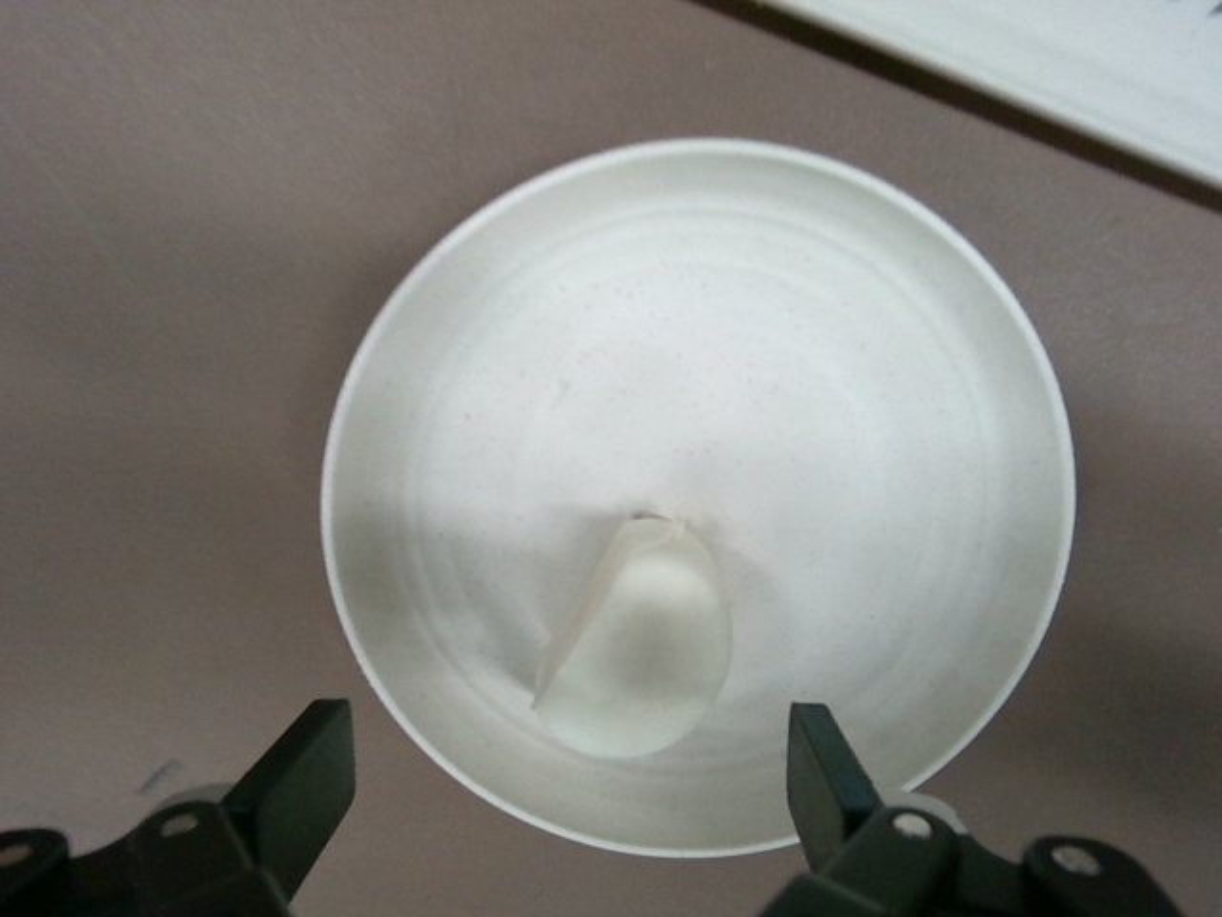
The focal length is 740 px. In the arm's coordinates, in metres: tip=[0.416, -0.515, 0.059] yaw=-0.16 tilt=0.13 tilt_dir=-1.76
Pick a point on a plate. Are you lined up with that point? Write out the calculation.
Plate: at (823, 383)
Spot straight below the gripper: (581, 646)
Error right in the image: about 0.070 m
Error up in the image: about 0.073 m
Image right, in the arm's axes = (cos(yaw), sin(yaw)) = (cos(-0.16), sin(-0.16)) = (0.987, -0.159)
Image up, in the arm's axes = (-sin(yaw), cos(yaw)) = (0.159, 0.987)
Move = error right * image right + error up * image up = 0.070 * (0.987, -0.159) + 0.073 * (0.159, 0.987) = (0.081, 0.061) m
Goal = tip + move = (0.416, -0.515) + (0.081, 0.061) = (0.497, -0.454) m
Distance to move = sqrt(0.081^2 + 0.061^2) = 0.101 m
Lined up (within 0.02 m)? 0.101 >= 0.02, so no
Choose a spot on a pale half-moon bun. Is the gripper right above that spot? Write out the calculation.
Pale half-moon bun: at (642, 648)
Spot straight below the gripper: (581, 646)
Error right in the image: about 0.018 m
Error up in the image: about 0.000 m
Image right, in the arm's axes = (cos(yaw), sin(yaw)) = (cos(-0.16), sin(-0.16)) = (0.987, -0.159)
Image up, in the arm's axes = (-sin(yaw), cos(yaw)) = (0.159, 0.987)
Move = error right * image right + error up * image up = 0.018 * (0.987, -0.159) + 0.000 * (0.159, 0.987) = (0.018, -0.003) m
Goal = tip + move = (0.416, -0.515) + (0.018, -0.003) = (0.434, -0.518) m
Distance to move = sqrt(0.018^2 + (-0.003)^2) = 0.018 m
Lined up (within 0.02 m)? 0.018 < 0.02, so yes
